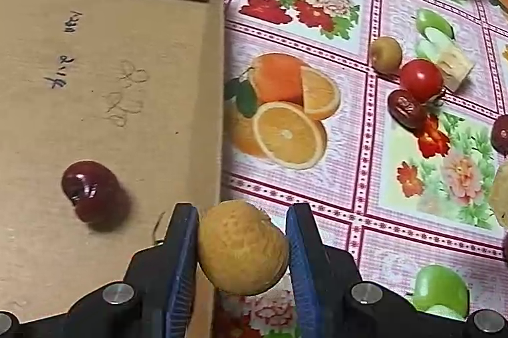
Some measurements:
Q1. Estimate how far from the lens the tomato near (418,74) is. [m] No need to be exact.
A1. 0.26

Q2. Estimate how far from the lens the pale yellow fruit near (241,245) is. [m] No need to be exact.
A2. 0.10

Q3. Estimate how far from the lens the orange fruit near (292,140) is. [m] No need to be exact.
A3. 0.24

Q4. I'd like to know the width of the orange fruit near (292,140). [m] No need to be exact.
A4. 0.05

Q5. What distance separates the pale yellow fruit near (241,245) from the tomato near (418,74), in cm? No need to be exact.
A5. 21

